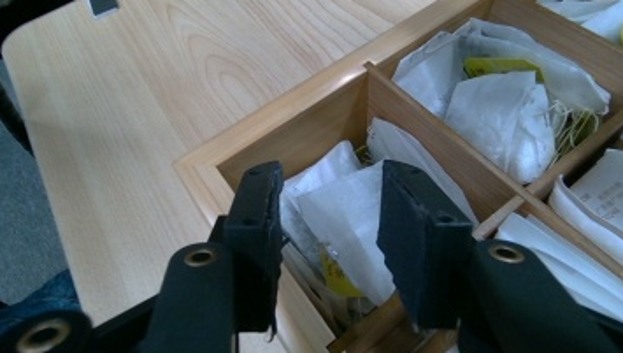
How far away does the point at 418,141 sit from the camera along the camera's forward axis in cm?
13.7

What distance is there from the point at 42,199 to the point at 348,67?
117.3 centimetres

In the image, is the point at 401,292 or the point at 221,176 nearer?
the point at 401,292

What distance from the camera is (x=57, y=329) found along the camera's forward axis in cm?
5.4

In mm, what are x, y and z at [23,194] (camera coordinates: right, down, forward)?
(-814, 50, 1047)

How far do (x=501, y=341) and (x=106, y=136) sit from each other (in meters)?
0.24

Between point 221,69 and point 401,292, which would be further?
point 221,69

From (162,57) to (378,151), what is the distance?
190 millimetres

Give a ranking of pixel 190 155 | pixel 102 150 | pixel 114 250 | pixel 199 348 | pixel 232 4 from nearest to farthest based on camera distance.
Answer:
pixel 199 348
pixel 190 155
pixel 114 250
pixel 102 150
pixel 232 4

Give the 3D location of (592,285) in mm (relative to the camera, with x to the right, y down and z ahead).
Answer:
(69, 27, 96)

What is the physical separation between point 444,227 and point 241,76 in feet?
0.68

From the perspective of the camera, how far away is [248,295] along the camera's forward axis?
0.07 meters

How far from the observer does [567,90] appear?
0.442 feet

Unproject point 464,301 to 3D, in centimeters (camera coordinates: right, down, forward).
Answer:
(2.7, 2.2, 6.9)

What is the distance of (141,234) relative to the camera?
0.656 feet

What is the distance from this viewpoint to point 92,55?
10.88 inches

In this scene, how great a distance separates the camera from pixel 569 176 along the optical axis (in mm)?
128

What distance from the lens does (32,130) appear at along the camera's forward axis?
247 mm

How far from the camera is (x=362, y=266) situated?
0.11 m

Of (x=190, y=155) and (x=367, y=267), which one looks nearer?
(x=367, y=267)

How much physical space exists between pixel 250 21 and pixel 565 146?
22.1 centimetres

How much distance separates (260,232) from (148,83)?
0.23 metres

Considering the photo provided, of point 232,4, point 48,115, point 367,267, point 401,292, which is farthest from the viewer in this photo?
point 232,4
